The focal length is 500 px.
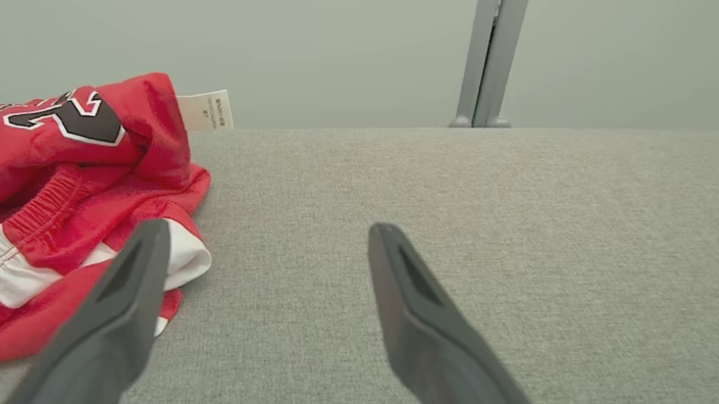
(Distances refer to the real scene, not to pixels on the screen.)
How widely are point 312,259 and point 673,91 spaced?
884mm

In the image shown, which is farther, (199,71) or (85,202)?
(199,71)

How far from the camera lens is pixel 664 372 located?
0.894 feet

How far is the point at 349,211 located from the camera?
362 millimetres

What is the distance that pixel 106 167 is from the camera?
0.938 ft

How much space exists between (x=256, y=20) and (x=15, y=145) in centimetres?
58.4

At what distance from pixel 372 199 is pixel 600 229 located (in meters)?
0.15

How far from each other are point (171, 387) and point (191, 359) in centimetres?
1.8

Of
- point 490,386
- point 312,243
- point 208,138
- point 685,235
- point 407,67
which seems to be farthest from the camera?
point 407,67

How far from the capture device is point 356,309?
0.28 m

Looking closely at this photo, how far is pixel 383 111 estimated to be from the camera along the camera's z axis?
0.89 m

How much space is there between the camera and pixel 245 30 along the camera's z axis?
0.78 m

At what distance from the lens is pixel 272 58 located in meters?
0.81

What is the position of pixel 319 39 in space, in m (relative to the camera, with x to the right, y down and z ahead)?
(-0.063, -0.260, 0.806)

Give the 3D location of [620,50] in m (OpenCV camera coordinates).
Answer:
(0.418, -0.246, 0.907)

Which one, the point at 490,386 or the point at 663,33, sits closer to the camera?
the point at 490,386

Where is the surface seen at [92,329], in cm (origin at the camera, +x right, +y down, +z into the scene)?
(-4.0, 1.9, 6.9)

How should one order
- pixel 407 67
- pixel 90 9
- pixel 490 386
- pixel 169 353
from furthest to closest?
1. pixel 407 67
2. pixel 90 9
3. pixel 169 353
4. pixel 490 386

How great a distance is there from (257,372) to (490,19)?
0.75m

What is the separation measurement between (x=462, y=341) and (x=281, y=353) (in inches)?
7.35

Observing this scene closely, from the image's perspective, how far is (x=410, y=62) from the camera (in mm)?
854

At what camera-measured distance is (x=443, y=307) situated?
0.288ft

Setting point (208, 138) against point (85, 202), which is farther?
point (208, 138)
